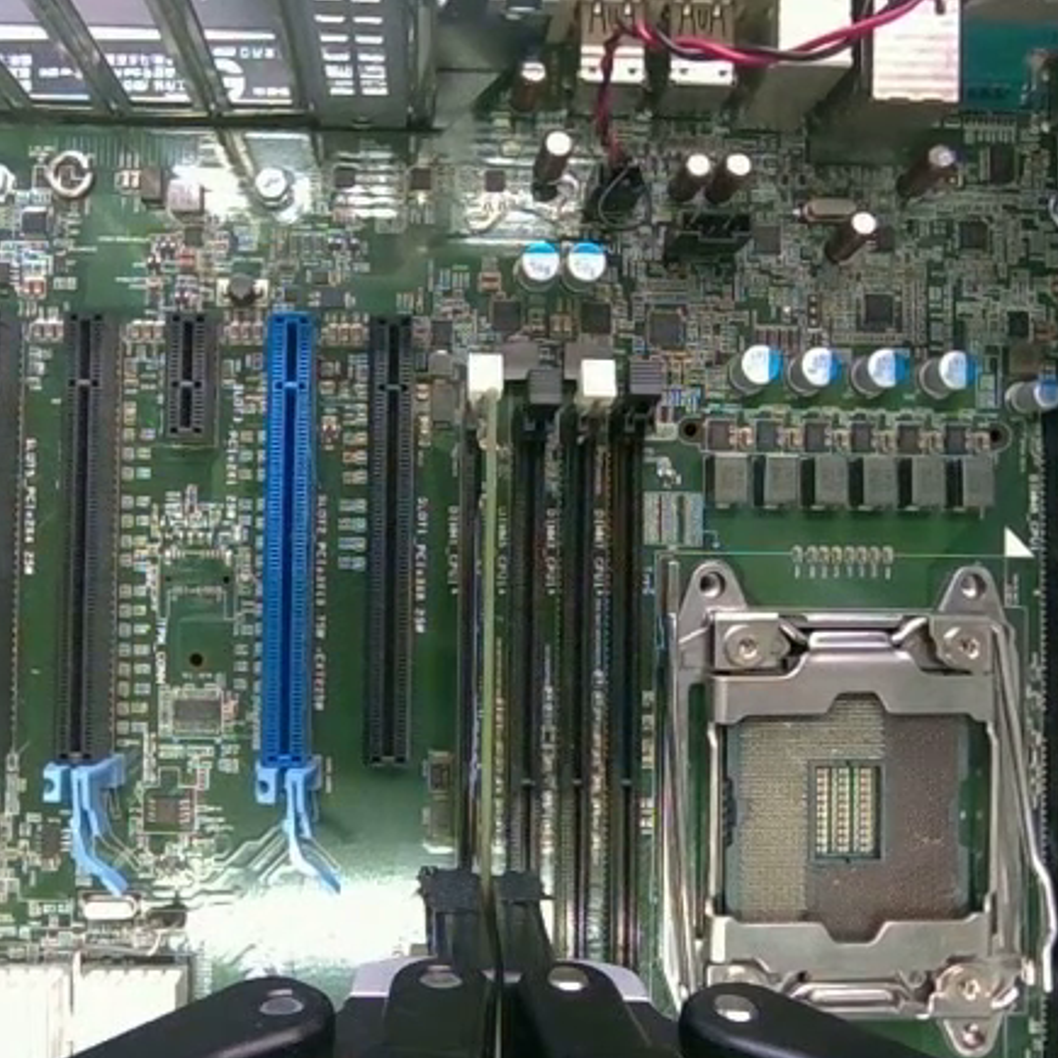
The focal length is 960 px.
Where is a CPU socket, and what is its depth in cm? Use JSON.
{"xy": [845, 803], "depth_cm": 19.7}
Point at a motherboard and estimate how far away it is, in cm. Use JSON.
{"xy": [300, 521], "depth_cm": 19.3}
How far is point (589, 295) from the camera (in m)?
0.202
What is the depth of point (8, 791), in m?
0.195
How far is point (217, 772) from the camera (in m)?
0.197
